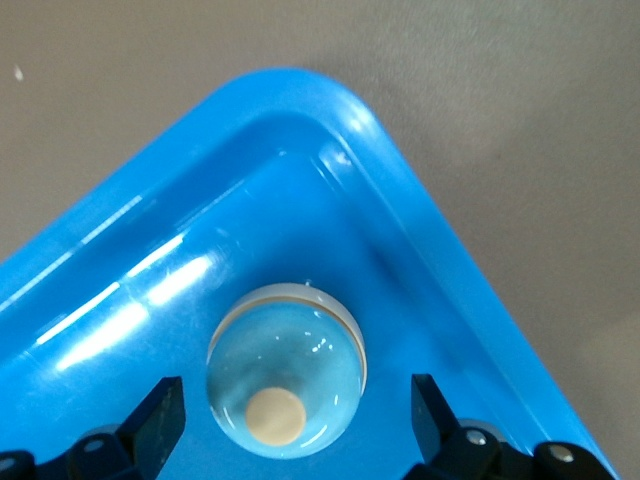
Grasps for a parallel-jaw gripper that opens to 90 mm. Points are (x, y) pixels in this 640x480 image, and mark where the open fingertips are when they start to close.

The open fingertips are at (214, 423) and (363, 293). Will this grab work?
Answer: Yes

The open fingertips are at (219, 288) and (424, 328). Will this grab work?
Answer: No

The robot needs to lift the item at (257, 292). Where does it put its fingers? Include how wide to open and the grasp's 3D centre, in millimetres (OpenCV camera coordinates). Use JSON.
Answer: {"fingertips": [[183, 332], [387, 382]], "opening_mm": 83, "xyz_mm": [-14, 46, 153]}

